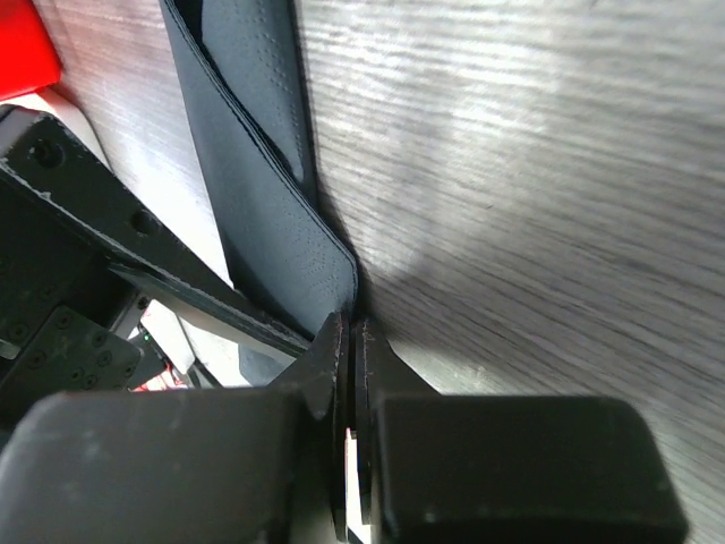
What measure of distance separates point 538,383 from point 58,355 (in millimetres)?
160

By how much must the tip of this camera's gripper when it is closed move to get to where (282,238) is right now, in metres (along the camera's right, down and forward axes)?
(-0.025, -0.029, 0.002)

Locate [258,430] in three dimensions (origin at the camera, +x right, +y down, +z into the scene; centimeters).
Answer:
(-0.8, 1.2, 3.3)

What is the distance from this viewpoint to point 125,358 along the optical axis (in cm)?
18.5

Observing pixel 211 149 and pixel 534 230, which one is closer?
pixel 534 230

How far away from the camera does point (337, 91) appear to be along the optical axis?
4.18 inches

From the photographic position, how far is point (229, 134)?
0.463 feet

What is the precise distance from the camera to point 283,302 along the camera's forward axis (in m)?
0.174

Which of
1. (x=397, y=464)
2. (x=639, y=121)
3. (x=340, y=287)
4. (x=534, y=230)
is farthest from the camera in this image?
(x=340, y=287)

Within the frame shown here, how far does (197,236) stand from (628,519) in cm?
25.2

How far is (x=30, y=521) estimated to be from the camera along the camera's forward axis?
2.9 centimetres

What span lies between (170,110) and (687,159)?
0.622 ft

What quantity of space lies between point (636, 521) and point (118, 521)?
0.034m

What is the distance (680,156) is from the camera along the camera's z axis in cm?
6.1

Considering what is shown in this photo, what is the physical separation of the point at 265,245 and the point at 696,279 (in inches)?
5.04

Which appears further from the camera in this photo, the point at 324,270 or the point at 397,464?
the point at 324,270

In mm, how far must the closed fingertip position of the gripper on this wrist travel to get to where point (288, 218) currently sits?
42

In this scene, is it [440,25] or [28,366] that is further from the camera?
[28,366]

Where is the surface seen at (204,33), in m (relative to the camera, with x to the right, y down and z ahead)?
(-0.046, -0.069, 0.127)

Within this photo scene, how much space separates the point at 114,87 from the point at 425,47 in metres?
0.212

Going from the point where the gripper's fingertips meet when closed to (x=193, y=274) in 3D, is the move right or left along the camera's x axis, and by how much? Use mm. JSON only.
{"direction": "left", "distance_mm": 57}

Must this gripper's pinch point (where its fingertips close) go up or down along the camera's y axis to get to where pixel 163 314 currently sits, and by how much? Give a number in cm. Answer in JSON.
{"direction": "down", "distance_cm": 2.8}

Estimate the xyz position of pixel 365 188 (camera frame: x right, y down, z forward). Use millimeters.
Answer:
(0, -22, 117)

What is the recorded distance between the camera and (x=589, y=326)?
0.086 metres

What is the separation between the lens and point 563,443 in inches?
1.27

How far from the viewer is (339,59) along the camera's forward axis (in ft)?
0.330

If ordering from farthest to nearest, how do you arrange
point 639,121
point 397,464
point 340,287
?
point 340,287 > point 639,121 > point 397,464
